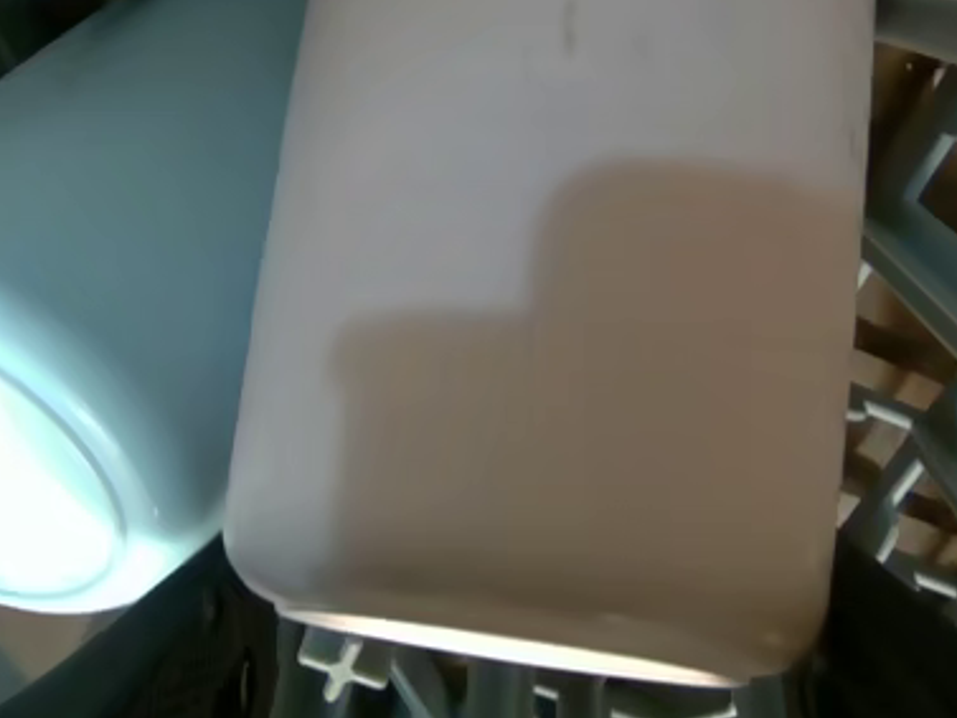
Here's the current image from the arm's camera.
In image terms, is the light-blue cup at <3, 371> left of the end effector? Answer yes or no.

Yes

